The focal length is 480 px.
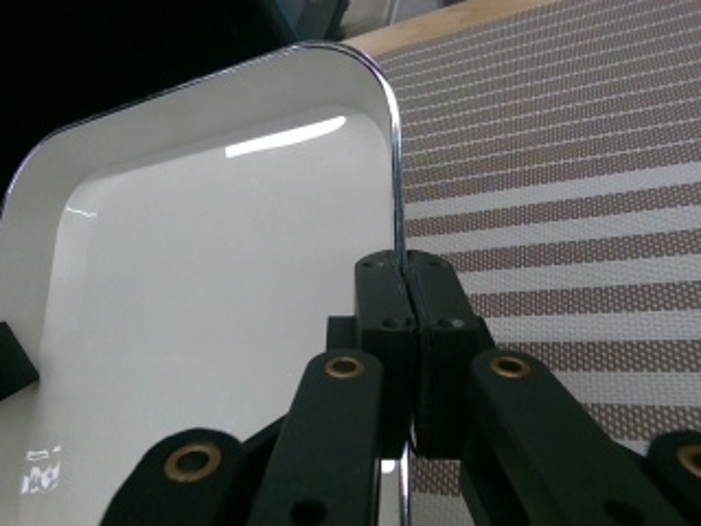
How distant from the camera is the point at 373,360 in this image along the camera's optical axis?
70 millimetres

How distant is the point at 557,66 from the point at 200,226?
0.212 m

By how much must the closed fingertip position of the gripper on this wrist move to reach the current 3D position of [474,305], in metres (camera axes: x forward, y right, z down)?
(0.085, 0.040, 0.011)

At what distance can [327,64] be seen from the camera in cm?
13.2

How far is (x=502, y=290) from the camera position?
0.196m

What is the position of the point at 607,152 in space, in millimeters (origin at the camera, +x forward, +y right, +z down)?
(211, 116, -50)

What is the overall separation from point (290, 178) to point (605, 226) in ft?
0.427

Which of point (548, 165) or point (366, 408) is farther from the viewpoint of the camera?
point (548, 165)

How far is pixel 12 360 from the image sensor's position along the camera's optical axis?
153 millimetres

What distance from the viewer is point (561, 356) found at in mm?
170

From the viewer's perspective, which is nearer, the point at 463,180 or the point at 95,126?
the point at 95,126

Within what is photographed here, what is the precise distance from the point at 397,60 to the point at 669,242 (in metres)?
0.222

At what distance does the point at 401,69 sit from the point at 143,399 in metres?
0.267

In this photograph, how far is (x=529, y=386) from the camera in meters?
0.064

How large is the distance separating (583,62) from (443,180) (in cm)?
10.0

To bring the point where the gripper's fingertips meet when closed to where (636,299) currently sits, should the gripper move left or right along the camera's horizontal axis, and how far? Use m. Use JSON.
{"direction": "right", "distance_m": 0.093}

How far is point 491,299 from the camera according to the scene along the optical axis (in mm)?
196

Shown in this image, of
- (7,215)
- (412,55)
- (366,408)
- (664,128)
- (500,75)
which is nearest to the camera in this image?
(366,408)

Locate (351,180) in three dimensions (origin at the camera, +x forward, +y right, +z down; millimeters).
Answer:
(137, 0, -24)

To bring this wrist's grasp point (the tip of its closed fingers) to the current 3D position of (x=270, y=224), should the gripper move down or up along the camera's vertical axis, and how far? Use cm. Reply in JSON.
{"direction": "up", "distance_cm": 1.8}

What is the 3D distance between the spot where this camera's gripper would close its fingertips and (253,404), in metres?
0.049

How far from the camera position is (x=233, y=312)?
0.467 ft

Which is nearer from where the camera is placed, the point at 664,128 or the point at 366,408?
the point at 366,408

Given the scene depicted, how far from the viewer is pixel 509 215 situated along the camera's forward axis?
8.46 inches

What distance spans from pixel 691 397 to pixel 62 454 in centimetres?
19.9

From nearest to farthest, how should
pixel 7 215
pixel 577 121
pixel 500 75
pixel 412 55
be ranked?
1. pixel 7 215
2. pixel 577 121
3. pixel 500 75
4. pixel 412 55

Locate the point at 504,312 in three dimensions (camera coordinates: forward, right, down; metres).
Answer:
(0.190, 0.062, 0.020)
